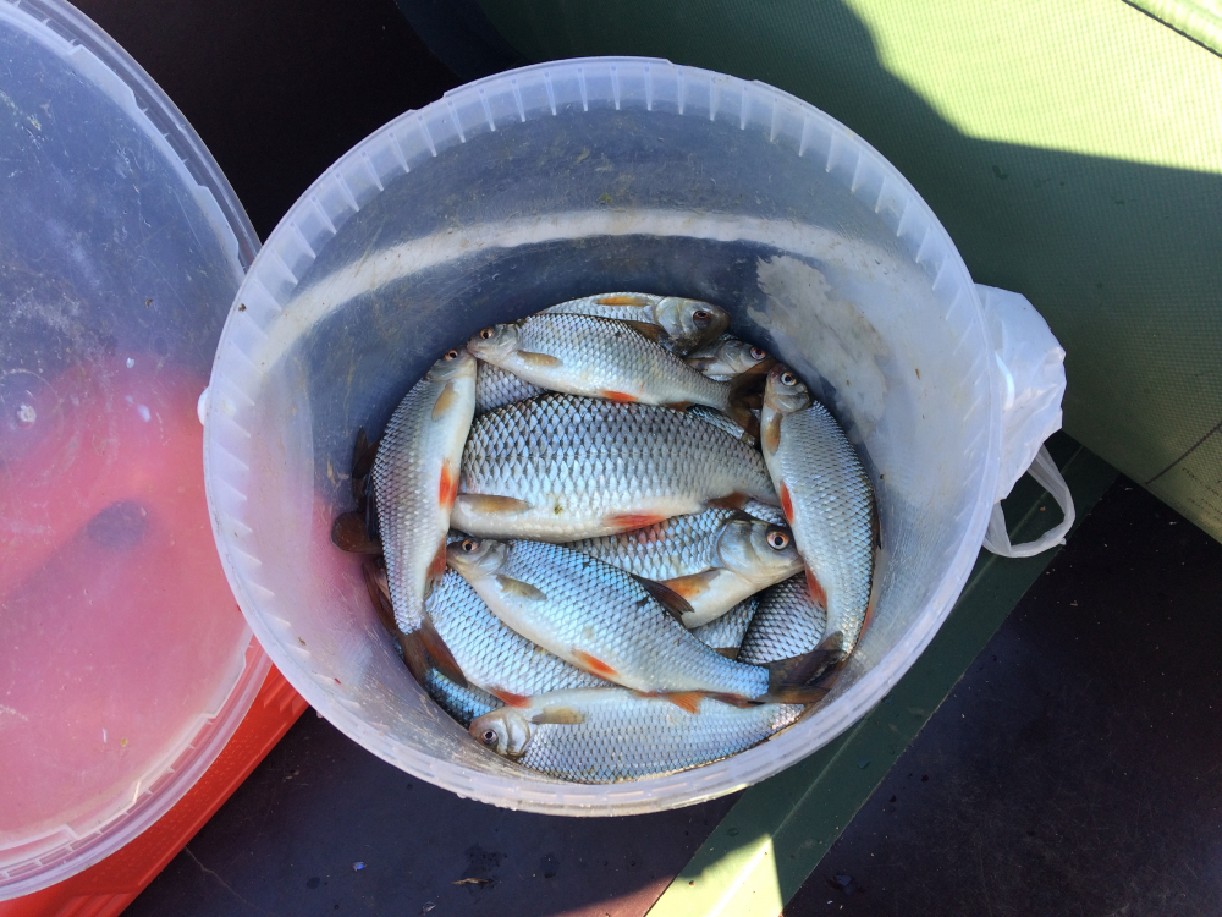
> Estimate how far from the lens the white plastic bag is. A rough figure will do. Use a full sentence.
The camera is separated from the white plastic bag by 42 centimetres.
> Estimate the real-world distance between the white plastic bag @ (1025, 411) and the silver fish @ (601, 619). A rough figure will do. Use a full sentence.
The real-world distance between the white plastic bag @ (1025, 411) and the silver fish @ (601, 619) is approximately 21 centimetres.
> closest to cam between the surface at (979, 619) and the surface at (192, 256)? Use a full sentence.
Of the surface at (979, 619) and the surface at (192, 256), the one in front from the camera's view is the surface at (192, 256).
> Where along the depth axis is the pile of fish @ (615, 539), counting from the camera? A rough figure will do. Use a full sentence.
The distance between the camera and the pile of fish @ (615, 539) comes out to 46 centimetres.
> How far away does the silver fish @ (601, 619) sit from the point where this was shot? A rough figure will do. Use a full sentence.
The silver fish @ (601, 619) has a depth from the camera of 42 centimetres.
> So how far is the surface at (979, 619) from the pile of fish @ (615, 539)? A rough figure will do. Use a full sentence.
The estimated distance from the pile of fish @ (615, 539) to the surface at (979, 619) is 25 centimetres.
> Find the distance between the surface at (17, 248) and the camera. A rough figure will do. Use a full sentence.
Relative to the camera, the surface at (17, 248) sits at a depth of 42 centimetres.
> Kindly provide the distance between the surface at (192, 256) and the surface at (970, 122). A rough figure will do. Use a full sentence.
The distance from the surface at (192, 256) to the surface at (970, 122) is 33 centimetres.
